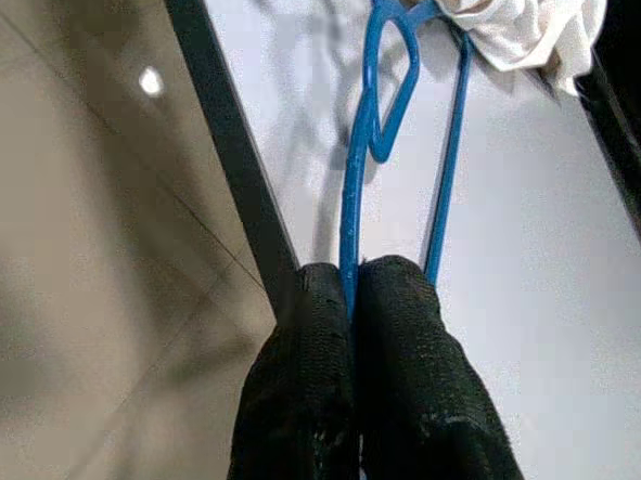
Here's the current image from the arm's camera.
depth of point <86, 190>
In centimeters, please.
Around 78.9 centimeters.
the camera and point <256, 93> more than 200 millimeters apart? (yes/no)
no
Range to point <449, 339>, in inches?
About 2.7 inches from the camera.
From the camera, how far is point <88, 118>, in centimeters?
Looks like 81.9 centimeters.
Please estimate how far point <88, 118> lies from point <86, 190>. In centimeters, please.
The distance is about 14.6 centimeters.
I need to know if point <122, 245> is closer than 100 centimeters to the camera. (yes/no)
yes
